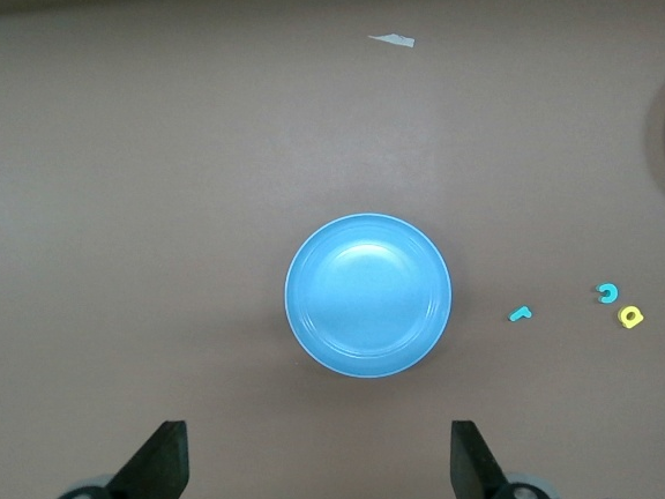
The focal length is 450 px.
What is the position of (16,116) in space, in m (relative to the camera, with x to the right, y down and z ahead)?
(-0.383, -0.162, 0.558)

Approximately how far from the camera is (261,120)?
0.54 meters

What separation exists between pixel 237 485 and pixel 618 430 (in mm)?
495

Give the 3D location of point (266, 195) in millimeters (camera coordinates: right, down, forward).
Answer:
(-80, -65, 550)

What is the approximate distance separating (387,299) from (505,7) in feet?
1.22

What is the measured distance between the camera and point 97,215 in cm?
56.1

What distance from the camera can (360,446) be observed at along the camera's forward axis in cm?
56.4

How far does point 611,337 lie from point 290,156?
45.8cm

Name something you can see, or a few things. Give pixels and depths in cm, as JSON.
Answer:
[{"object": "blue plate", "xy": [368, 296], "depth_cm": 54.4}]

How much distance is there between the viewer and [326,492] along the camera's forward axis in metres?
0.57

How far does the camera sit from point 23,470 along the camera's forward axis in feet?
1.92

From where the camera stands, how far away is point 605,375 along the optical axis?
0.54 m

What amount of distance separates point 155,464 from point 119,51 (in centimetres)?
55.5

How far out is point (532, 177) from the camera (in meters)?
0.53

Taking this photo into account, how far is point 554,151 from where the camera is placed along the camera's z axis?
1.742ft

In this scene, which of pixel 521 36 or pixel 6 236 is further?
pixel 6 236
